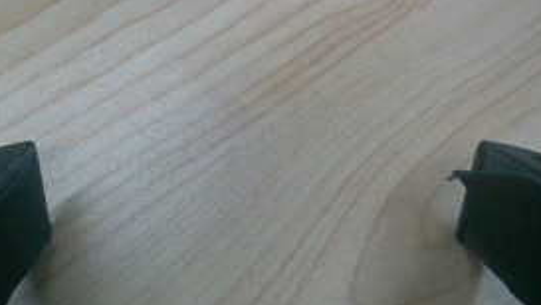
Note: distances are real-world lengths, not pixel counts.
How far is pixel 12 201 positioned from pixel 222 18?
7.6cm

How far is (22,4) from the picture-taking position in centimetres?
11.8

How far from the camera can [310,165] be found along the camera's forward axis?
0.11m

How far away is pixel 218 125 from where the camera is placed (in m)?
0.11

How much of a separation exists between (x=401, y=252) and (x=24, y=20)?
0.12 metres

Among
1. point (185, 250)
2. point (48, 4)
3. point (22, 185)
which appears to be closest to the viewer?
point (22, 185)

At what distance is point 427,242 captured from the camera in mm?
103

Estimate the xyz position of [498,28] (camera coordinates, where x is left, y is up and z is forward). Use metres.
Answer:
(-0.064, 0.035, 0.131)

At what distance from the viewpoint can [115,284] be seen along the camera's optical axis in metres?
0.09

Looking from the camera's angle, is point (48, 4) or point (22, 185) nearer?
point (22, 185)

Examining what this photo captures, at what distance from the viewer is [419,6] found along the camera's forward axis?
0.13 metres

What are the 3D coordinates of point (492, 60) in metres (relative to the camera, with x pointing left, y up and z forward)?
(-0.060, 0.025, 0.126)

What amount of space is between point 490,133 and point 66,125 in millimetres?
108

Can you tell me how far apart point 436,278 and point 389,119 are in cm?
4.0

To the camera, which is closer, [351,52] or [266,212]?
[266,212]

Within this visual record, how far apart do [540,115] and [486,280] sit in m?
0.05

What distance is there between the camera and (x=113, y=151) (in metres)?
0.10

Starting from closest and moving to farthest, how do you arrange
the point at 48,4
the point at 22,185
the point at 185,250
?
the point at 22,185
the point at 185,250
the point at 48,4

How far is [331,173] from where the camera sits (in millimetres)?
107

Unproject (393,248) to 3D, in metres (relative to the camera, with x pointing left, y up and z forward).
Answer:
(-0.028, -0.022, 0.101)

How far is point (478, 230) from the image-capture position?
0.09 metres

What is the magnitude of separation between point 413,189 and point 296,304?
0.131 ft

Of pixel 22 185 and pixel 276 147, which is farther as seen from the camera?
pixel 276 147
